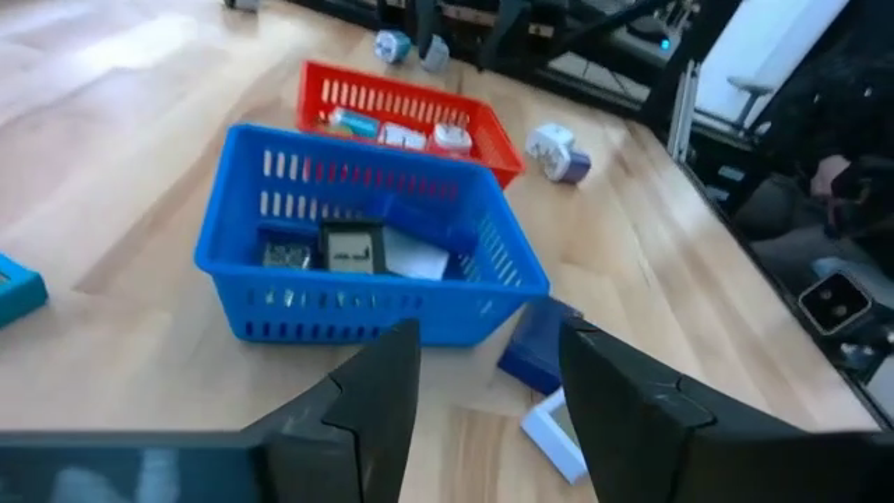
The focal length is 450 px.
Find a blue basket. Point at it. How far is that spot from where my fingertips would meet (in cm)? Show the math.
Where the fingertips would meet: pixel (492, 335), depth ~ 11.0 cm
Blue basket: pixel (296, 176), depth ~ 26.2 cm
Ahead = object depth - fingertip depth = 26.2 - 11.0 = 15.2 cm
Right of the fingertips ~ -10.0 cm
Down from the fingertips ~ -6.5 cm
Straight-line distance = sqrt(ahead**2 + right**2 + down**2) = sqrt(15.2**2 + (-10.0)**2 + (-6.5)**2) = 19.3 cm
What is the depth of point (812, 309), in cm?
37.9
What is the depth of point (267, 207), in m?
0.269
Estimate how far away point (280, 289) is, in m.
0.181
